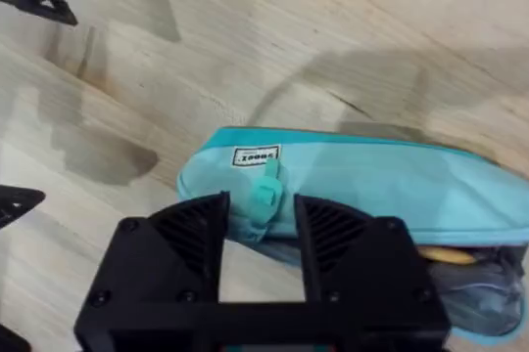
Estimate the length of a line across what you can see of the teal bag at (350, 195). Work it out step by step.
True size ≈ 21.4 cm
Edge pixels: (211, 138), (518, 265)
Size in pixels = √((518 − 211)² + (265 − 138)²) = 332 px
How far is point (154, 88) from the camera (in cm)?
29.8
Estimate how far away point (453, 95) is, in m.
0.256
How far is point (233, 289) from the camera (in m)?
0.323
